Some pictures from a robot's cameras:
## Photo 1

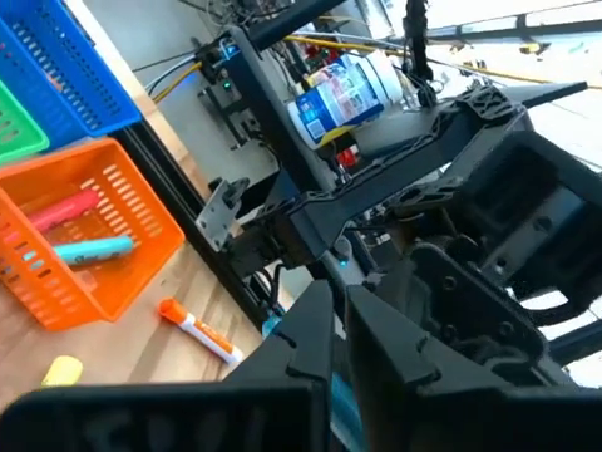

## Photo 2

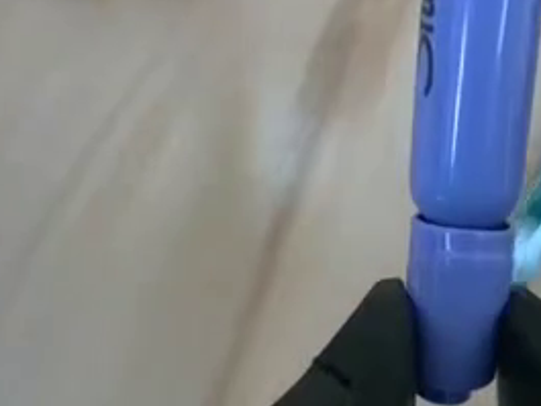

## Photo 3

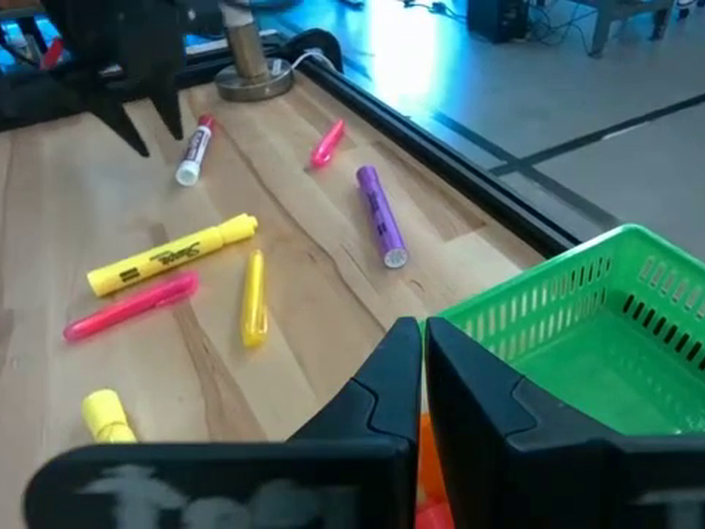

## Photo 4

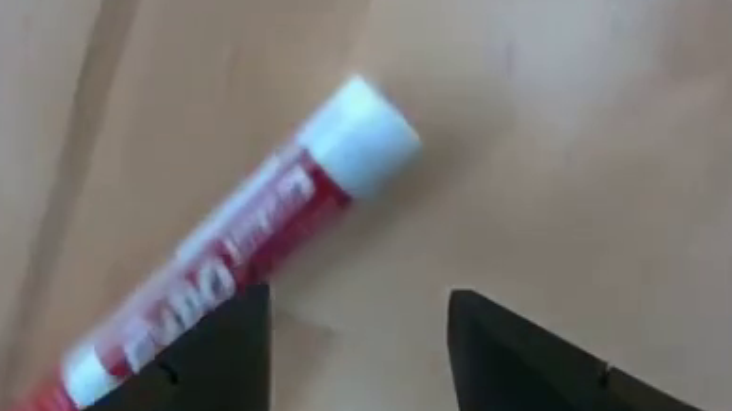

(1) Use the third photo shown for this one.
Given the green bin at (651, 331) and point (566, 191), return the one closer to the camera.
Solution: The green bin at (651, 331)
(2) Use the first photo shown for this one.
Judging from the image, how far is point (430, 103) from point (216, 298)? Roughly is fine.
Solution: 681 millimetres
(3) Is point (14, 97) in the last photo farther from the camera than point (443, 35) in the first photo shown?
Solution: Nope
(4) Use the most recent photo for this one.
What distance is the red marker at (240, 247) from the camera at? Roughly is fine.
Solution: 116 millimetres
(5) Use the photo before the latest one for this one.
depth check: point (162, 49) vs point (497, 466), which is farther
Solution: Point (162, 49)
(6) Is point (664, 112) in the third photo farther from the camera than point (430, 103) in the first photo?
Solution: Yep
